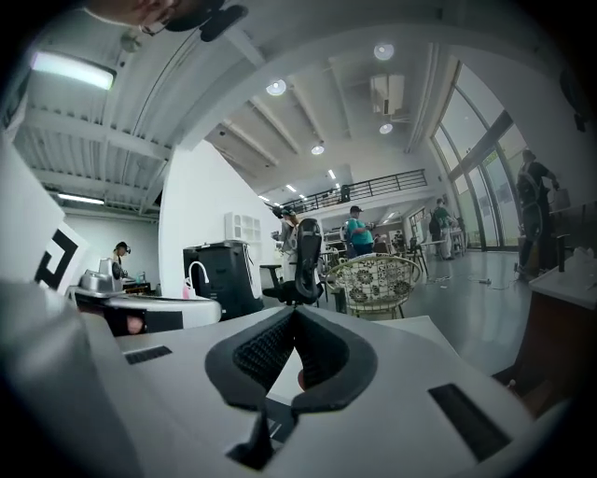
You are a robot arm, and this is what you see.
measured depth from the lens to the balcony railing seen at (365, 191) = 5.27 m.
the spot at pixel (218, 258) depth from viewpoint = 1.47 m.
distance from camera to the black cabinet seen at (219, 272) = 1.44 m.
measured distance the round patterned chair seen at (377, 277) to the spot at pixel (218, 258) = 1.55 m.
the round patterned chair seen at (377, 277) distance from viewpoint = 0.57 m.
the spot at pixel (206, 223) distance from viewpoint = 2.39 m.
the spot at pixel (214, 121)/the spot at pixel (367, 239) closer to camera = The spot at pixel (214, 121).
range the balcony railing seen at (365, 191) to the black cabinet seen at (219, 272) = 5.73 m.
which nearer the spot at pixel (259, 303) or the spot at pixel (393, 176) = The spot at pixel (259, 303).
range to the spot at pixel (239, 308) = 1.38 m.
